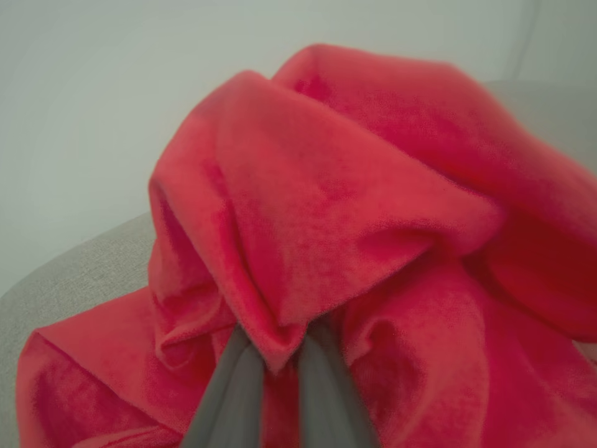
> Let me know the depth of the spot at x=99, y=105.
354mm.
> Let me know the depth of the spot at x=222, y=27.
403mm.
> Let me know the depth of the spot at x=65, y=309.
179mm.
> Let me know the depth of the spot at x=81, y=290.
183mm.
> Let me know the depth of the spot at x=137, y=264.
190mm.
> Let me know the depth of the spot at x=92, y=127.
359mm.
